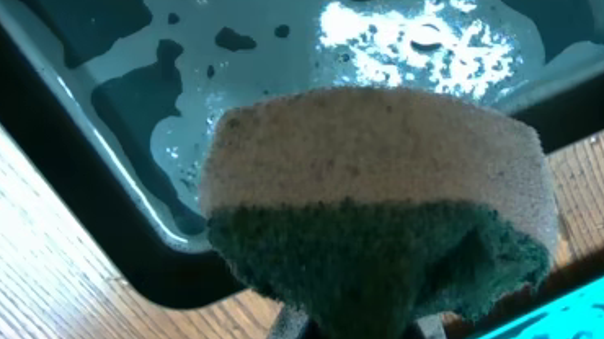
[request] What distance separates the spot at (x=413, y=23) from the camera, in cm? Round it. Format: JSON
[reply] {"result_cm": 23}
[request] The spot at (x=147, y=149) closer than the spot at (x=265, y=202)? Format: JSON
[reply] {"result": false}
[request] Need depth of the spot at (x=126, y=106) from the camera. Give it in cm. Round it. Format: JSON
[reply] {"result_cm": 25}
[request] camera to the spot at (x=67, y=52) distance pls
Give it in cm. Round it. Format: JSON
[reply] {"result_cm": 23}
